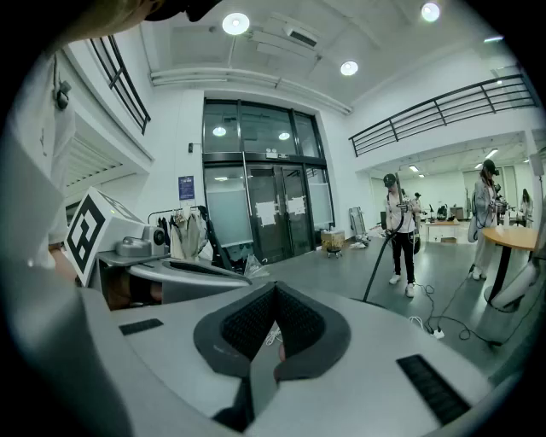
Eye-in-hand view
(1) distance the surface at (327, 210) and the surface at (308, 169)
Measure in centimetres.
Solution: Measured point to point, the surface at (327, 210) and the surface at (308, 169) are 137 cm apart.
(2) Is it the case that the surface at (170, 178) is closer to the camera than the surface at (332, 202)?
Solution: yes
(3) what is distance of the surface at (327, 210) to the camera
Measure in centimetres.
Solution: Looking through the camera, the surface at (327, 210) is about 381 cm away.
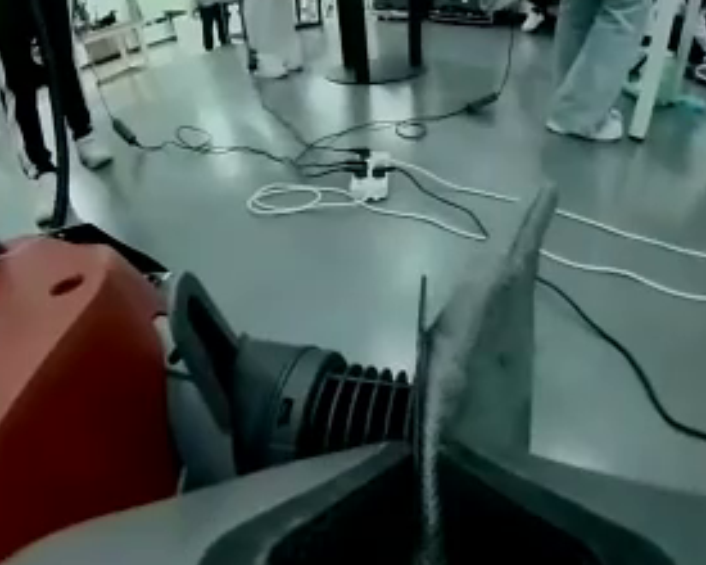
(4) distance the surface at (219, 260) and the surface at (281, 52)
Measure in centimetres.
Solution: Measured point to point, the surface at (219, 260) and the surface at (281, 52) are 175 cm apart.
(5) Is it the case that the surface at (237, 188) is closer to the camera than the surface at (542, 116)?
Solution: yes
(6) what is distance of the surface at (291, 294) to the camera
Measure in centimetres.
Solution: Looking through the camera, the surface at (291, 294) is about 76 cm away.
